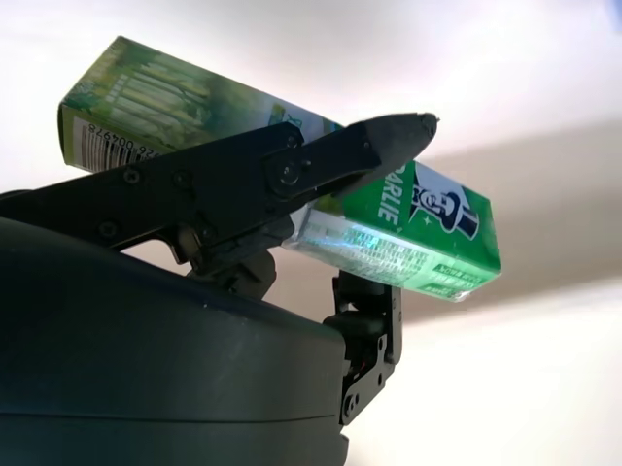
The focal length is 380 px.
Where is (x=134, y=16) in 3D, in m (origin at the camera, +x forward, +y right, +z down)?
(0.265, -0.129, -0.153)

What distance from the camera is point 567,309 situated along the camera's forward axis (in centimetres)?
45.1

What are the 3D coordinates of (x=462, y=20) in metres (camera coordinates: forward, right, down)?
(0.268, 0.101, -0.151)

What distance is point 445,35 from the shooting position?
0.917ft

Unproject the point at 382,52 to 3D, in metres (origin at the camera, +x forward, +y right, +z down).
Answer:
(0.287, 0.048, -0.137)

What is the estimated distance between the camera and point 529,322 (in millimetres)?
455

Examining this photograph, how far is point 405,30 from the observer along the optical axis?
269mm

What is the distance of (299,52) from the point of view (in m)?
0.276

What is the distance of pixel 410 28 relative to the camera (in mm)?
267

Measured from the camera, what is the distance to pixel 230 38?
10.60 inches

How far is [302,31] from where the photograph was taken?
26.2 centimetres

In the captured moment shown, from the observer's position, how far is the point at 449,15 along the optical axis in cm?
26.0
